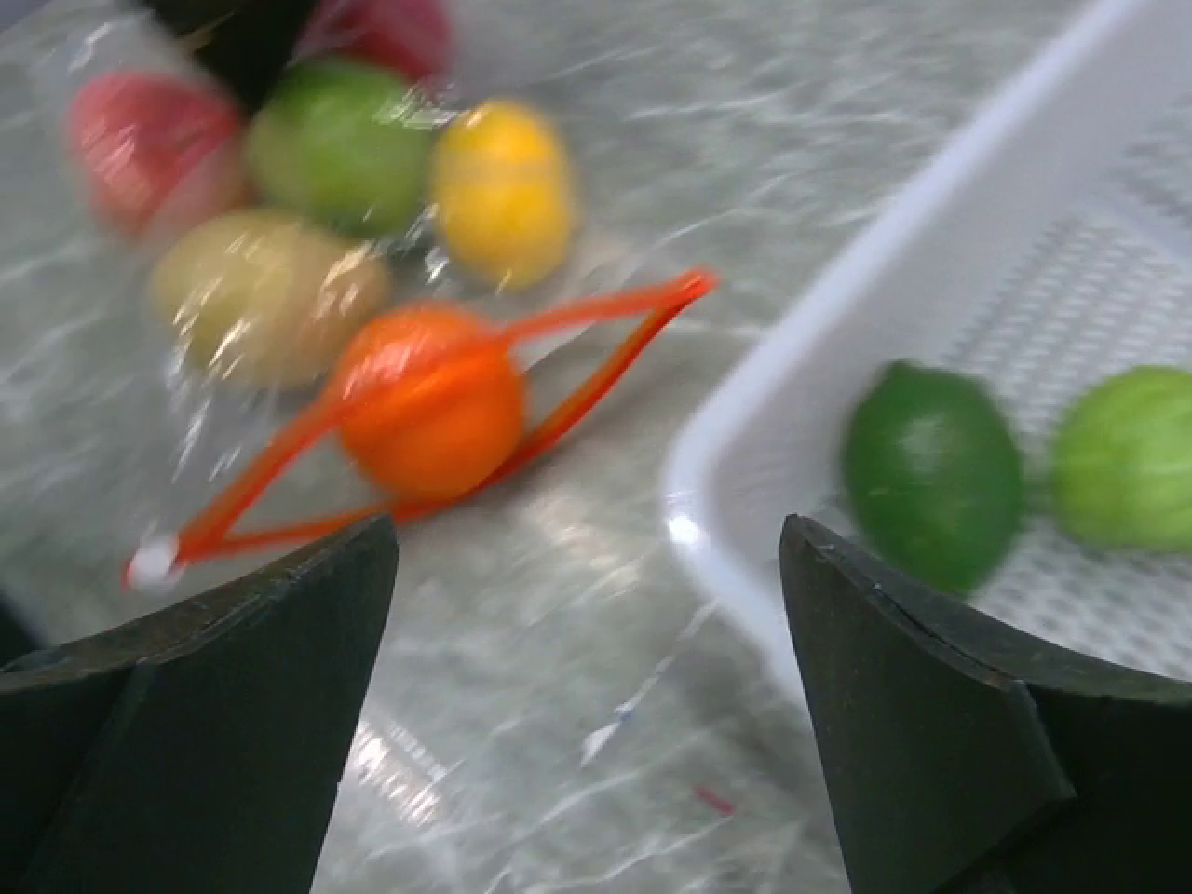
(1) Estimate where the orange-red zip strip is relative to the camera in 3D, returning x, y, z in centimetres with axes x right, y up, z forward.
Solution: (-0.6, 5.8, 33.7)
